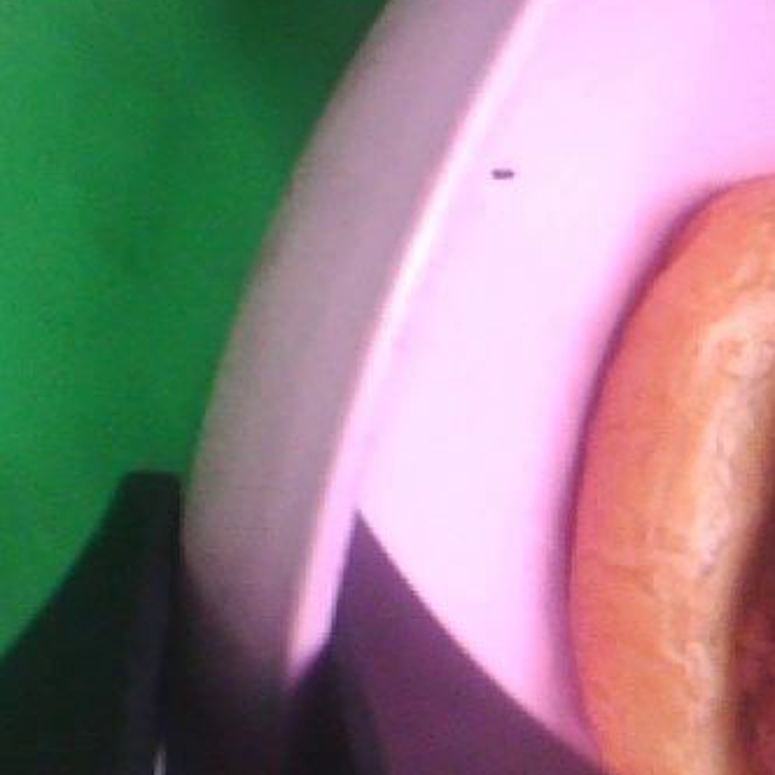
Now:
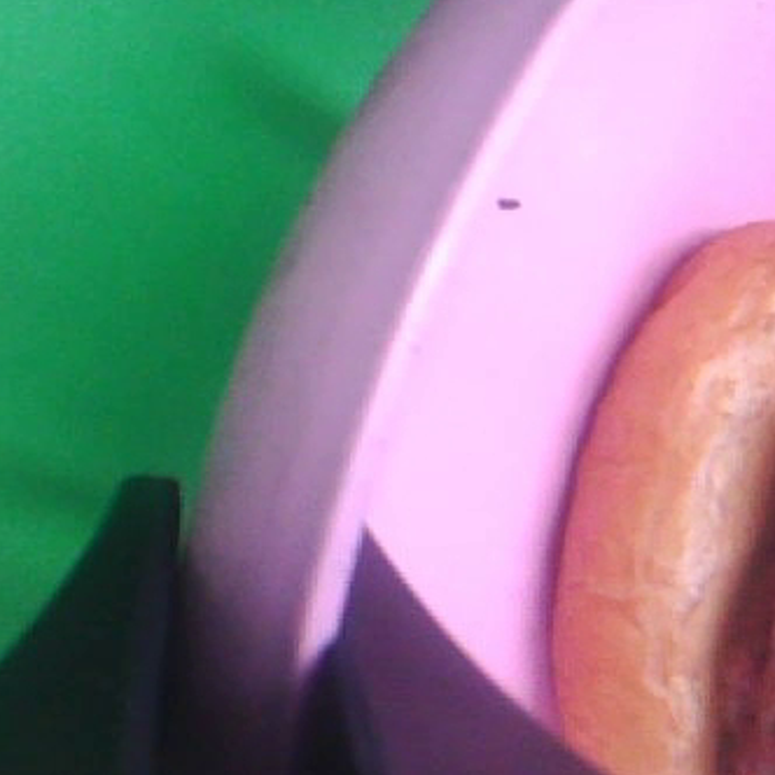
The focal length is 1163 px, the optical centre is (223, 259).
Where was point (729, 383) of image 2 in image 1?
moved
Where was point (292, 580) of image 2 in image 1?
moved
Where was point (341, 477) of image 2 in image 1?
moved
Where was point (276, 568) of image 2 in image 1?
moved
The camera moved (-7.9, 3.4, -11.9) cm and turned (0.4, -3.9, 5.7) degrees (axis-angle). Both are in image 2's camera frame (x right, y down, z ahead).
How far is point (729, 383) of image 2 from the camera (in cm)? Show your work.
Same point in image 1: it moved, so can't triangulate
Depth ≈ 13.8 cm
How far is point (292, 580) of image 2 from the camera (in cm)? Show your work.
Same point in image 1: it moved, so can't triangulate
Depth ≈ 8.2 cm
